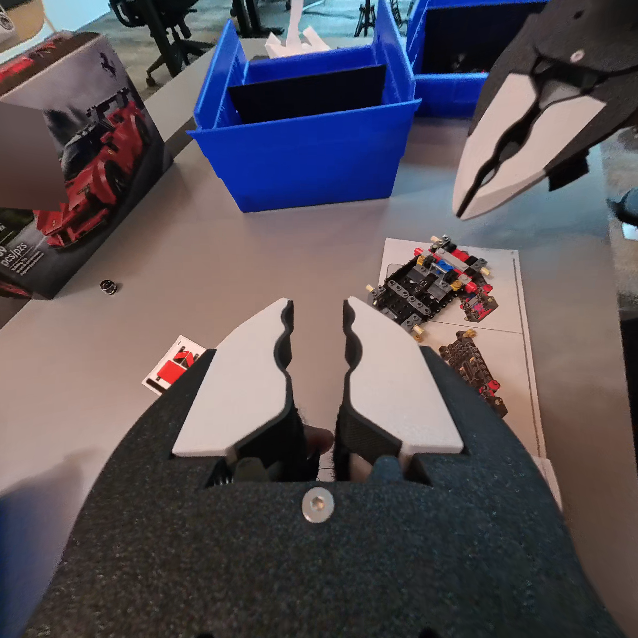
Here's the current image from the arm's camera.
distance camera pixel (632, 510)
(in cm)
About 16.3 cm

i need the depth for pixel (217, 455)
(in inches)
About 2.5 in

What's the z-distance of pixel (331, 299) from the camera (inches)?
About 10.3 in

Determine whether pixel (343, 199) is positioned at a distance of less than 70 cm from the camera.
Yes

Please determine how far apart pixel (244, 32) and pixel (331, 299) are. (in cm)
About 353.3 cm

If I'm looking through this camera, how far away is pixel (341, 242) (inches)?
About 11.7 in

